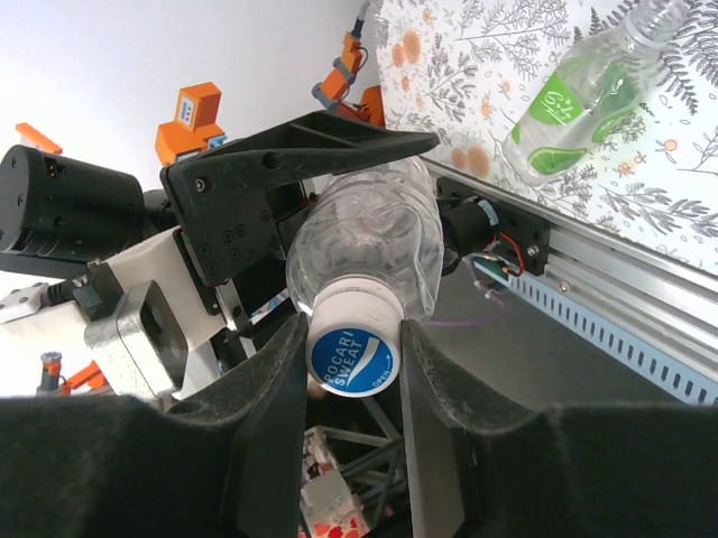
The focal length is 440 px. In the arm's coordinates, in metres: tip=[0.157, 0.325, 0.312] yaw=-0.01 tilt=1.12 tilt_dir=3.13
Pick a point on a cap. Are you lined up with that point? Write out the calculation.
Cap: at (353, 353)
Where the gripper would land if lowered vertically: right of the picture
Gap right in the picture ≈ 0.018 m, after correcting for the viewing angle (in raw pixels, the point is left of the landing spot)
Gap up in the picture ≈ 0.016 m
Picture right, in the arm's axes = (cos(yaw), sin(yaw)) = (cos(-0.01), sin(-0.01)) = (1.000, -0.010)
Picture up, in the arm's axes = (-sin(yaw), cos(yaw)) = (0.010, 1.000)
Move = gap right × picture right + gap up × picture up = 0.018 × (1.000, -0.010) + 0.016 × (0.010, 1.000) = (0.018, 0.016) m
New position = tip + move = (0.157, 0.325) + (0.018, 0.016) = (0.175, 0.341) m
Distance to move = √(0.018² + 0.016²) = 0.024 m
Lined up (within 0.02 m)? 0.024 ≥ 0.02, so no
